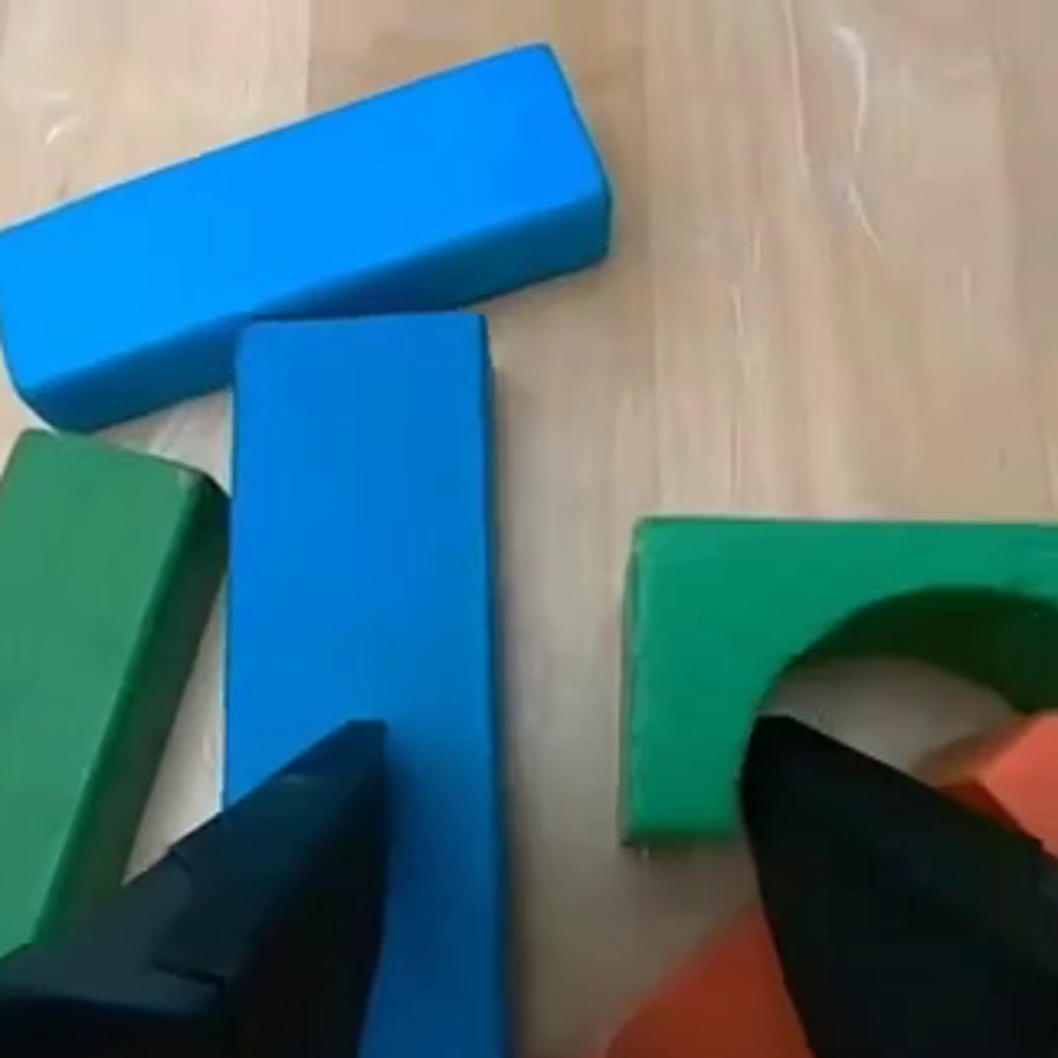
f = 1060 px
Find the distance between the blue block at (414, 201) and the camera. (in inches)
5.2 in
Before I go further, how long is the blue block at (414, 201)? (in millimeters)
77 mm
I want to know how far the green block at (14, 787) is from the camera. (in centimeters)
11.6 cm
